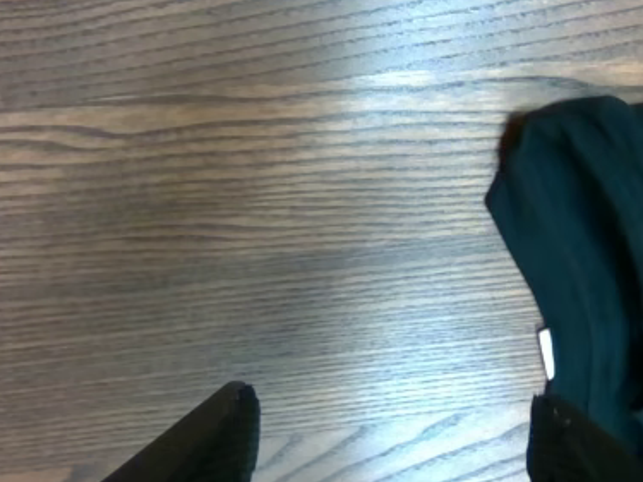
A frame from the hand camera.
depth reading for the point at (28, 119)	23.4 cm
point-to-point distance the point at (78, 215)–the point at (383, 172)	12.8 cm
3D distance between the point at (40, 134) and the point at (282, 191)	9.7 cm
